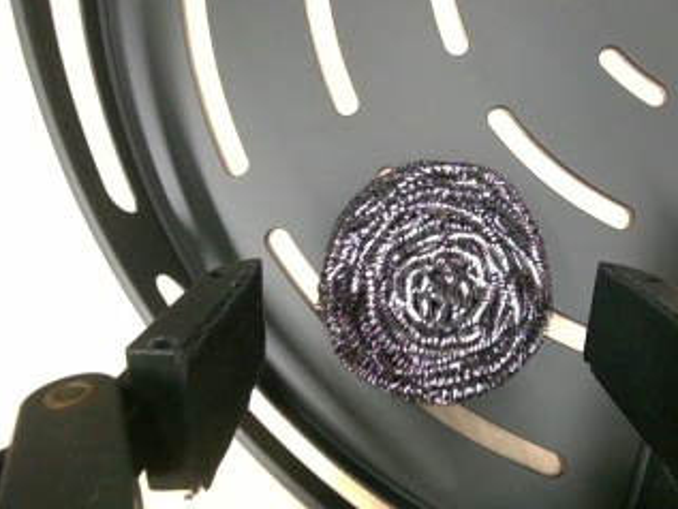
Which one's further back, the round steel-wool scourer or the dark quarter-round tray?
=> dark quarter-round tray
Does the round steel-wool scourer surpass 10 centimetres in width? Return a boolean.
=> False
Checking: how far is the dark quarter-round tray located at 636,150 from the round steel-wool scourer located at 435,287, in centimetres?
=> 8.6
